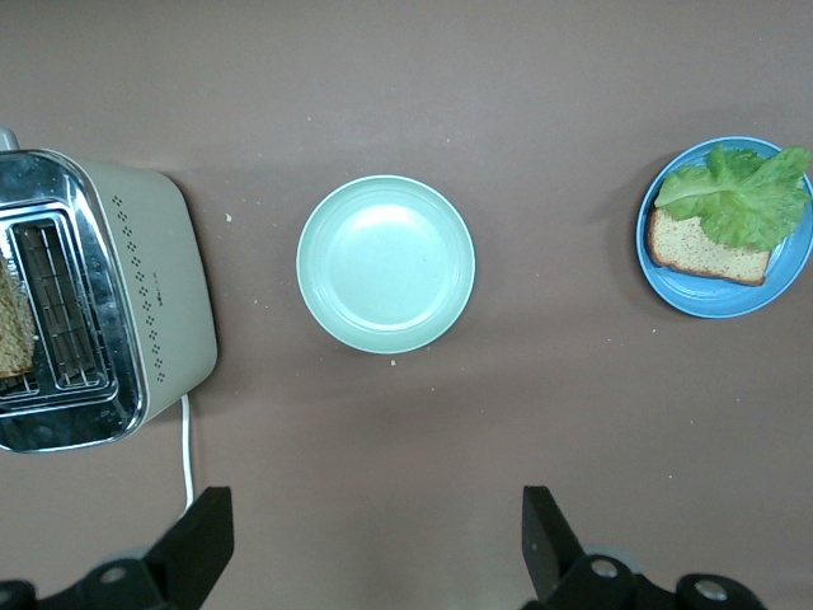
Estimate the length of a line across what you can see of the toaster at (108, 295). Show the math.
Real span ≈ 24.2 cm
Endpoints: (108, 163), (108, 441)
Apparent span = 441 − 163 = 278 px
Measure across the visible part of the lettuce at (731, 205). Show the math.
Real span ≈ 10.2 cm
Endpoints: (731, 245), (733, 150)
Apparent span = √((733 − 731)² + (245 − 150)²) = 95 px
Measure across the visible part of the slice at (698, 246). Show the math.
Real span ≈ 14.1 cm
Endpoints: (646, 234), (767, 263)
Apparent span = √((767 − 646)² + (263 − 234)²) = 124 px
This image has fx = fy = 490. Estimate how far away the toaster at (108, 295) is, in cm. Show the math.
Distance from the camera = focal length × real span / apparent span = 490 × 24.2 / 278 = 42.7 cm
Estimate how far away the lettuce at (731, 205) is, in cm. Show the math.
Distance from the camera = focal length × real span / apparent span = 490 × 10.2 / 95 = 52.6 cm
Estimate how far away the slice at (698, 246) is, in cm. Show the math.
Distance from the camera = focal length × real span / apparent span = 490 × 14.1 / 124 = 55.7 cm
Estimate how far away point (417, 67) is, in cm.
53.0
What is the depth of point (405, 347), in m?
0.567
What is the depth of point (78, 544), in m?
0.634
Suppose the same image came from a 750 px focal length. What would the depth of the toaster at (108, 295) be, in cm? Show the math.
Distance from the camera = focal length × real span / apparent span = 750 × 24.2 / 278 = 65.3 cm
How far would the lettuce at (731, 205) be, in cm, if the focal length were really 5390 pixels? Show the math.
Distance from the camera = focal length × real span / apparent span = 5390 × 10.2 / 95 = 578.7 cm
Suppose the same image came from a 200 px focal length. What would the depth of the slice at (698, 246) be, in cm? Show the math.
Distance from the camera = focal length × real span / apparent span = 200 × 14.1 / 124 = 22.7 cm
